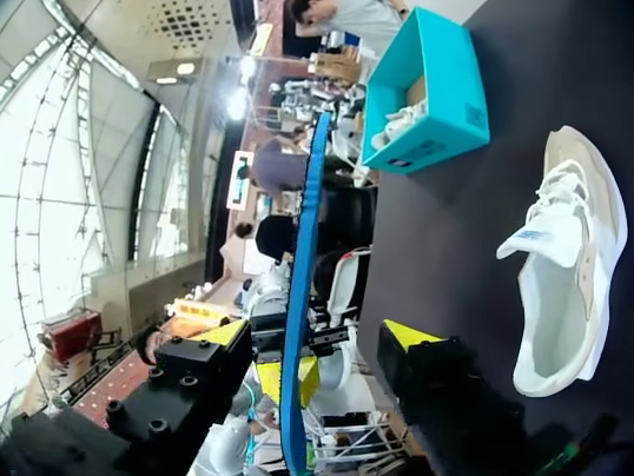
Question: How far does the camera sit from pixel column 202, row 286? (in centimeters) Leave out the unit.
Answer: 685.2

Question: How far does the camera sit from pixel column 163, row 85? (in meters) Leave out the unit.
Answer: 4.857

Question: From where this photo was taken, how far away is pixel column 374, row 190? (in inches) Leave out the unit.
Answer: 80.9

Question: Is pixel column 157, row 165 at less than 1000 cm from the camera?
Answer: Yep

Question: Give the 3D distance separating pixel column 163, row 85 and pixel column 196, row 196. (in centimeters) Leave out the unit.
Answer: 343.2

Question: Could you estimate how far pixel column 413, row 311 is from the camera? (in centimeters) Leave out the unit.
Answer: 56.6

